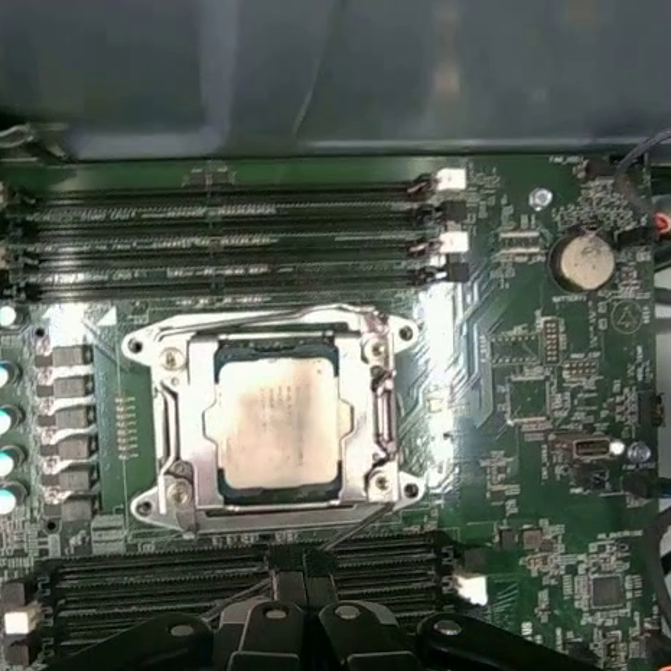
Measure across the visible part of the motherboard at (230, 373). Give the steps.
Actual span ≈ 15.1 cm
Opposite edges: (227, 162), (235, 594)
Apparent span = √((235 − 227)² + (594 − 162)²) = 432 px
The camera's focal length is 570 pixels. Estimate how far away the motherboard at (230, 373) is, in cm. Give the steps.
Depth = focal length × actual span / apparent span = 570 × 15.1 / 432 = 19.9 cm
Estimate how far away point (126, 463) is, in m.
0.20
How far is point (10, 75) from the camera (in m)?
0.14
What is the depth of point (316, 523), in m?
0.20
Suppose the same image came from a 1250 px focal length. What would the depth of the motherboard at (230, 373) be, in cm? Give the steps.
Depth = focal length × actual span / apparent span = 1250 × 15.1 / 432 = 43.7 cm
